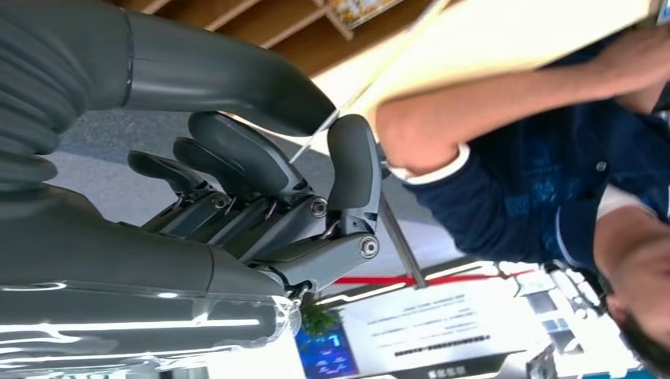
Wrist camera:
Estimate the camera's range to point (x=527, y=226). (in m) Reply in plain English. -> The estimated depth of point (x=527, y=226) from the camera is 0.575 m.
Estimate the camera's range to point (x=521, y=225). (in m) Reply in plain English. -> The estimated depth of point (x=521, y=225) from the camera is 0.577 m.
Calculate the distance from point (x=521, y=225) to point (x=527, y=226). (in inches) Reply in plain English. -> The segment joining point (x=521, y=225) and point (x=527, y=226) has a length of 0.4 in.
